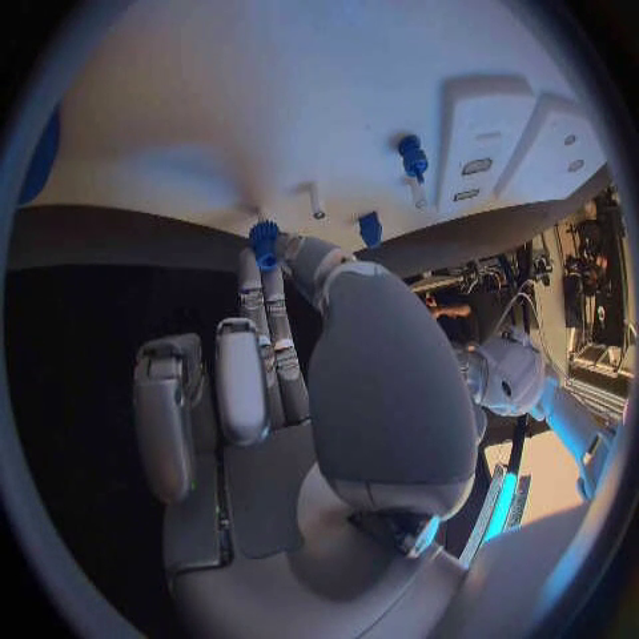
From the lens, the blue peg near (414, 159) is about 7.4 centimetres away.
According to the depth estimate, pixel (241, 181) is 8.7 centimetres from the camera.
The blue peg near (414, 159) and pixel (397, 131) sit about 1.6 centimetres from each other.
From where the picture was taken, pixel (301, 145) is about 7.4 centimetres away.
